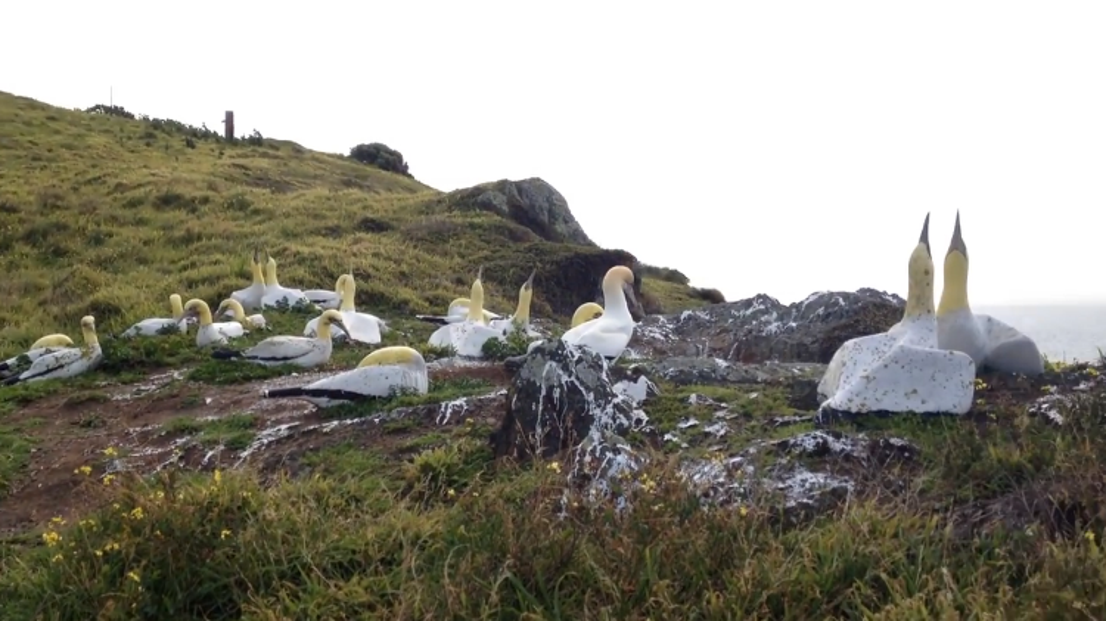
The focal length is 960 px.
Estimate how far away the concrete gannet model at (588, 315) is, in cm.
1118.0
